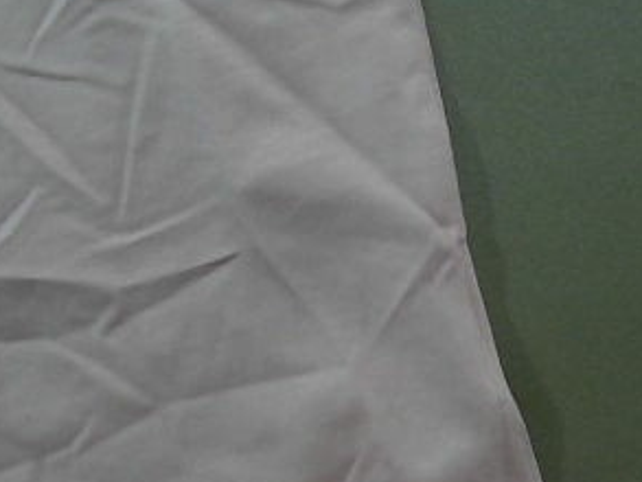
Depth to the spot at <342, 388>, please.
1) 9.8 cm
2) 20.6 cm
=> 2
Find the distance between the spot at <572, 419> and the camera.
1) 19.8 cm
2) 39.5 cm
=> 1
What is the distance between the camera and the spot at <211, 334>?
1) 2.6 cm
2) 10.6 cm
3) 21.2 cm
4) 5.3 cm
=> 3
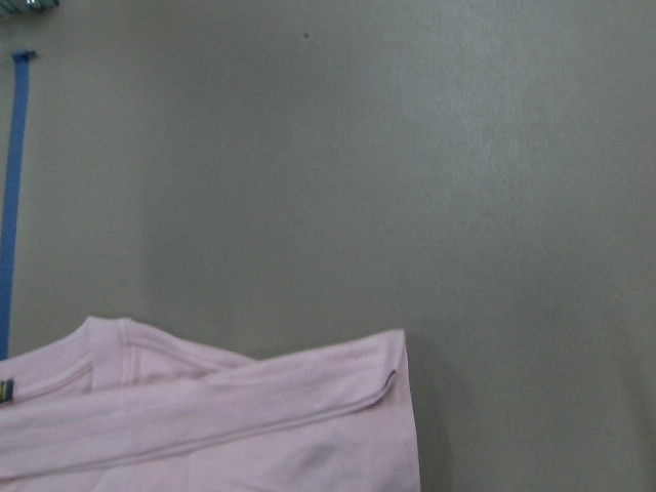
Depth to the spot at <362, 203>, please.
1) 14.6 cm
2) 8.5 cm
3) 5.0 cm
4) 24.9 cm
=> 4
Find the distance between the spot at <273, 187> and the camera.
1) 37.2 cm
2) 18.1 cm
3) 26.0 cm
=> 3
What is the distance between the camera and the spot at <244, 445>?
1) 23.0 cm
2) 39.7 cm
3) 118.8 cm
4) 68.7 cm
=> 1
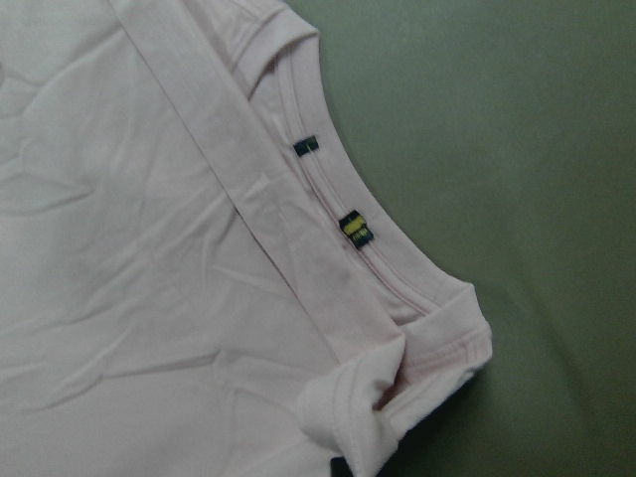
Depth to the spot at <561, 361>, please.
1) 9.9 cm
2) 22.3 cm
3) 14.8 cm
4) 33.6 cm
=> 2
Find the distance between the spot at <121, 80> and the camera.
1) 26.5 cm
2) 12.5 cm
3) 5.9 cm
4) 56.3 cm
=> 1
What is the distance between the camera and the spot at <467, 208>?
1) 23.0 cm
2) 14.6 cm
=> 1
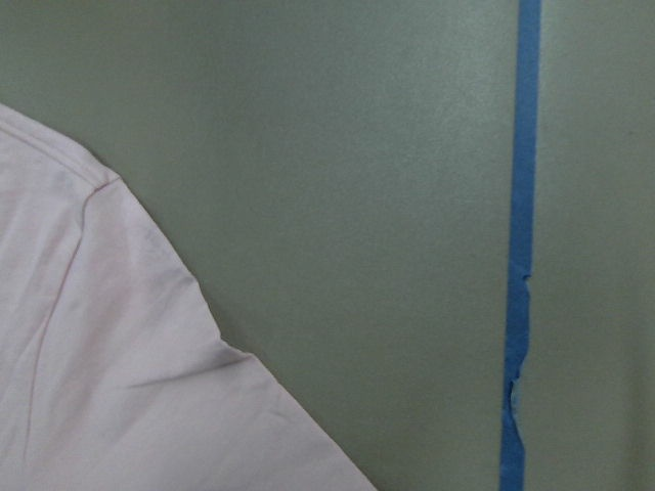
Depth to the spot at <431, 184>, please.
1) 9.8 cm
2) 21.1 cm
=> 2
Find the distance between the spot at <305, 286> and the camera.
1) 21.0 cm
2) 62.1 cm
3) 12.2 cm
4) 36.1 cm
=> 1
What is the distance between the camera and the spot at <423, 20>?
1) 37.0 cm
2) 22.2 cm
=> 2
